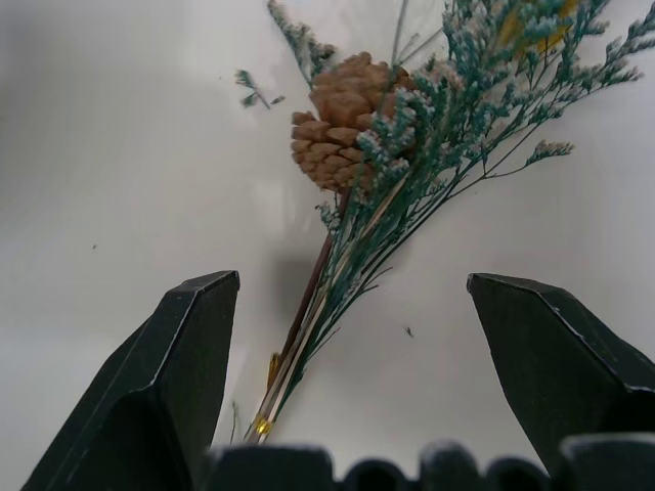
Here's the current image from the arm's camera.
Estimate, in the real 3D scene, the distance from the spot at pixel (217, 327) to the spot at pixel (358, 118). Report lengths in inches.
2.5 inches
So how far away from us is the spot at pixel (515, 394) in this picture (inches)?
3.3 inches
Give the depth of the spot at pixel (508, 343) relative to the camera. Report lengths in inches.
3.4 inches
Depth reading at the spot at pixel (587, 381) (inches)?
2.5 inches
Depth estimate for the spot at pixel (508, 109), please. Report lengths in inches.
4.9 inches
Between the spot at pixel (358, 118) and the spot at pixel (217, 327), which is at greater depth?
The spot at pixel (358, 118)
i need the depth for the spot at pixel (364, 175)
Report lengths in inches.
4.4 inches
